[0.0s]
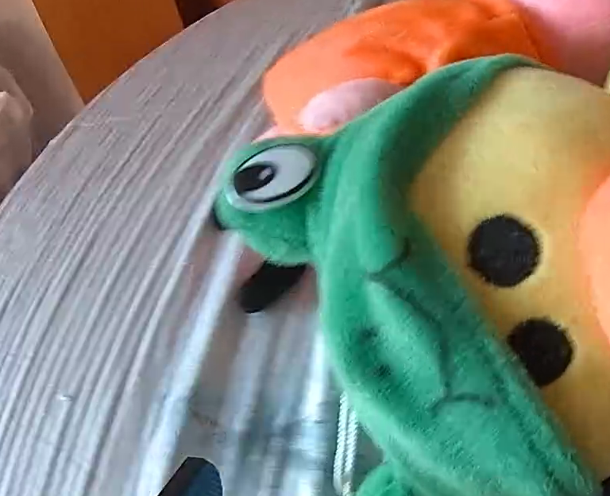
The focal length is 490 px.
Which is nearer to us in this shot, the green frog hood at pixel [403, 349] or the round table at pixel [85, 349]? The green frog hood
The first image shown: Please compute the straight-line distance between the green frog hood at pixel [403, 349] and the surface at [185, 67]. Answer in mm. 341 mm
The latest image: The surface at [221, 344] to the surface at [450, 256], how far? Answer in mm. 119 mm
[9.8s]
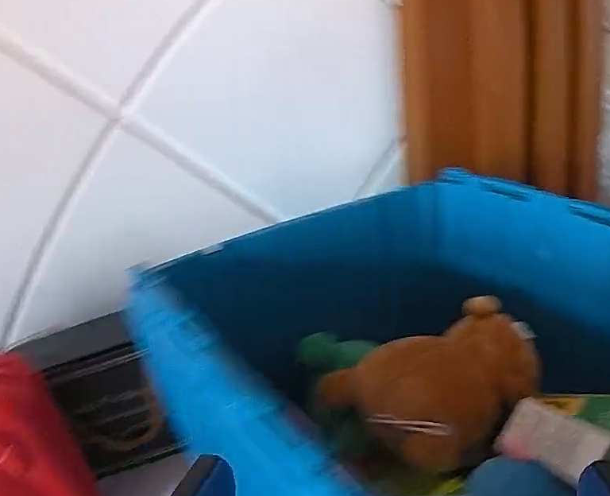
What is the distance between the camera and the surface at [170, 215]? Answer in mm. 662 mm
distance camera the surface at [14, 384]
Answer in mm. 391 mm
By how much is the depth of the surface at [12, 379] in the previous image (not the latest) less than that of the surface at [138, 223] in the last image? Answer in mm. 431 mm
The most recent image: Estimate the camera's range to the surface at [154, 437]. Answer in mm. 560 mm
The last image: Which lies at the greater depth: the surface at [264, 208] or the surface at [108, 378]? The surface at [264, 208]
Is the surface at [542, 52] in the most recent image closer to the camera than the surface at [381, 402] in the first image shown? No
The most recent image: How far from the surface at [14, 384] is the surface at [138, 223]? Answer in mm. 299 mm
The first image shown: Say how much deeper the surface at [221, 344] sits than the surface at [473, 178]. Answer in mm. 91 mm
